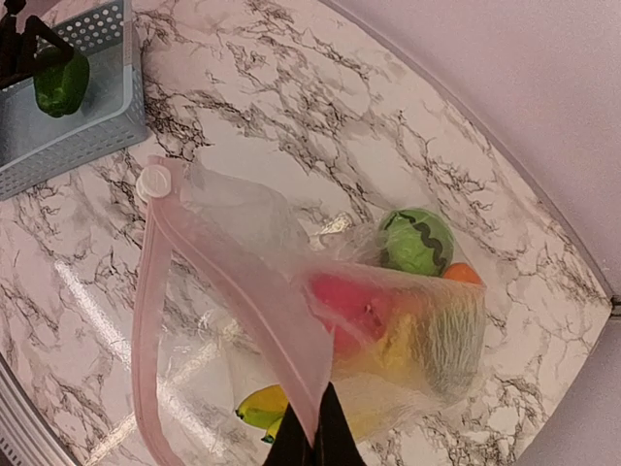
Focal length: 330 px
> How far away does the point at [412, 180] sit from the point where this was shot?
approx. 0.385 m
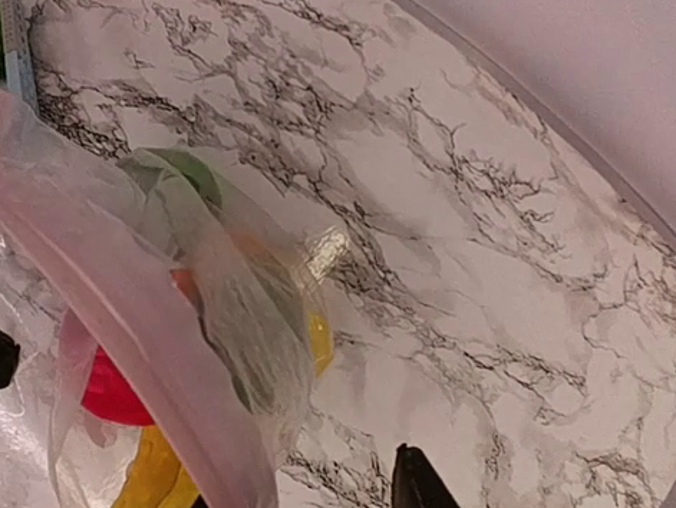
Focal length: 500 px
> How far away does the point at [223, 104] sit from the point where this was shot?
approx. 0.396 m
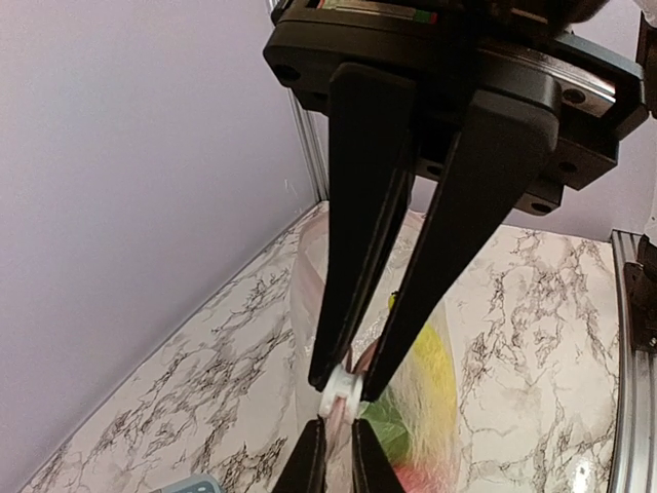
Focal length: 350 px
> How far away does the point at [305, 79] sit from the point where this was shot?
approx. 0.080 m
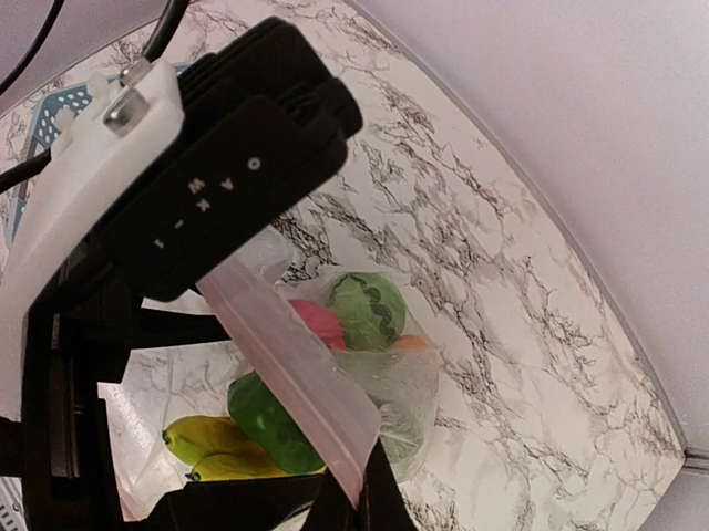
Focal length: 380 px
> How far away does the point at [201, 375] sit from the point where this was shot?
approx. 0.363 m
